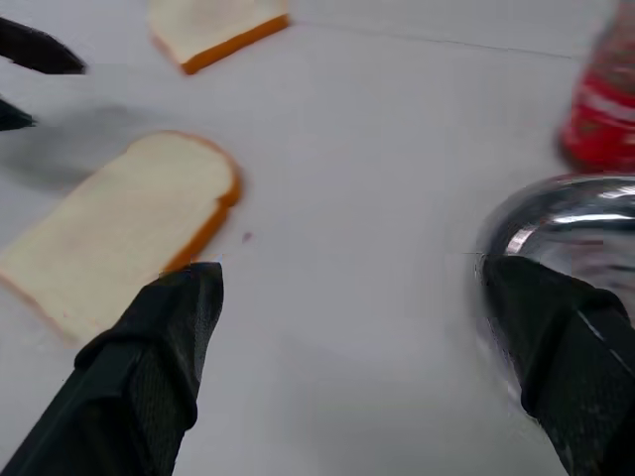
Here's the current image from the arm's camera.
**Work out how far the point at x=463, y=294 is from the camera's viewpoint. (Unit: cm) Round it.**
Approx. 19 centimetres.

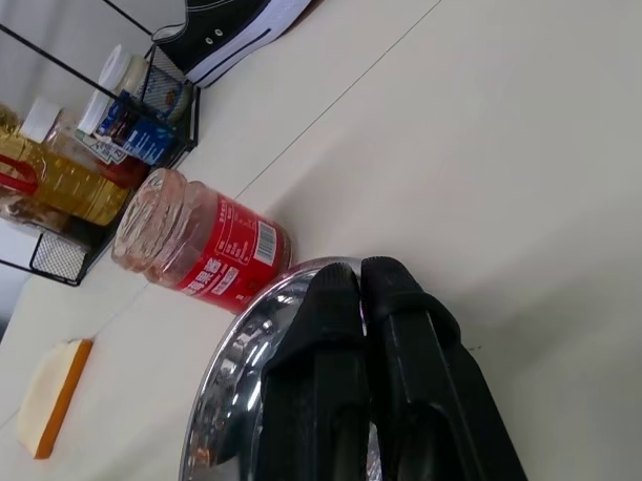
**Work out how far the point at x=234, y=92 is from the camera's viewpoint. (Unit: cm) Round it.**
Approx. 42 centimetres.

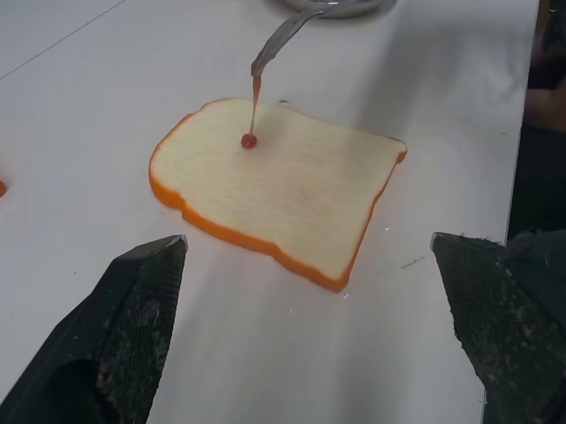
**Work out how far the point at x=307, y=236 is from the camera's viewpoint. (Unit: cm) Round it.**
Approx. 19 centimetres.

